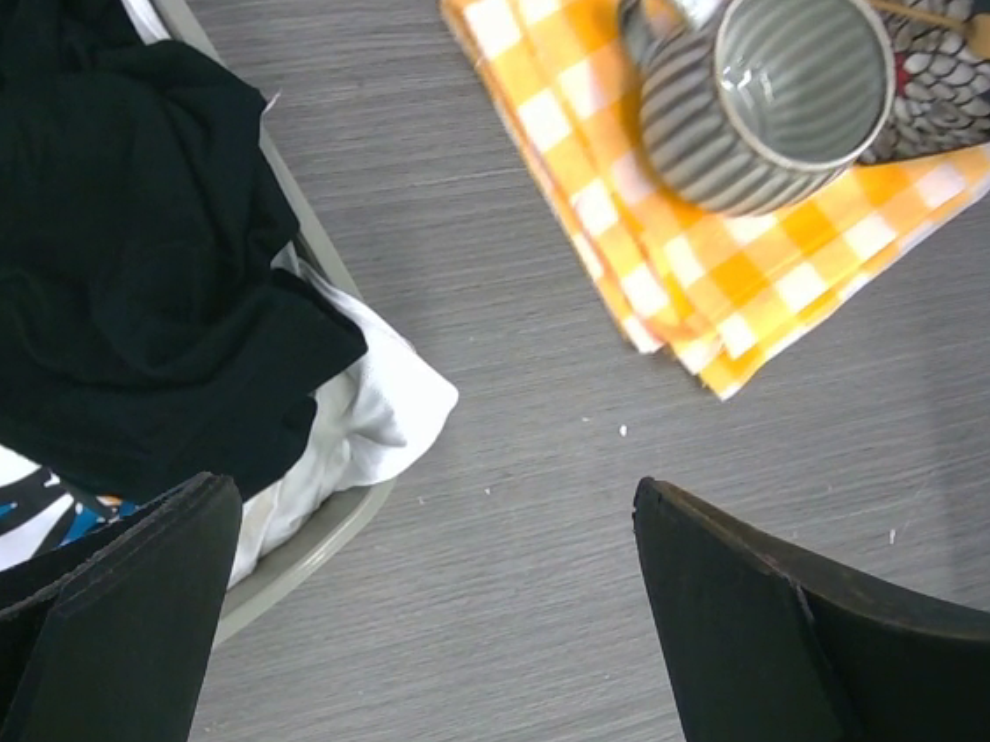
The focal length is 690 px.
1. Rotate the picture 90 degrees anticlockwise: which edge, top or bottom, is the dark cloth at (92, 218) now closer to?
bottom
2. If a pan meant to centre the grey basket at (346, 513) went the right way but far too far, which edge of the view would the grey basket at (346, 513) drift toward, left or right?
right
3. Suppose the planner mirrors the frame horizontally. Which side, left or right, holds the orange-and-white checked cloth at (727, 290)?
left
